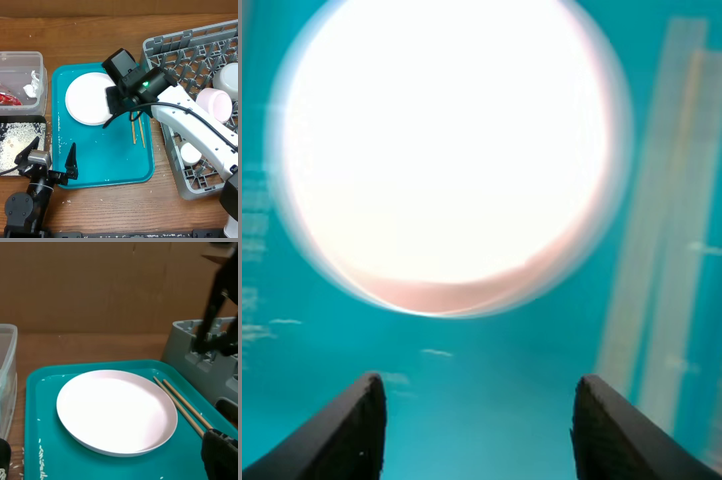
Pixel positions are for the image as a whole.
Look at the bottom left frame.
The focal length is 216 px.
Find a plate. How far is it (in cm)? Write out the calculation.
Pixel: (116, 410)
Endpoints: (57, 413), (176, 413)
Span in the image = 176 - 57 = 119 px
Actual span ≈ 18.3 cm
Depth = focal length * actual span / span in the image = 216 * 18.3 / 119 = 33.2 cm
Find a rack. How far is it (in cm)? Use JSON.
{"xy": [186, 341], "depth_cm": 42.9}
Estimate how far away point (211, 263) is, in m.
0.59
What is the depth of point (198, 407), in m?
0.38
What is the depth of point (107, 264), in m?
0.54
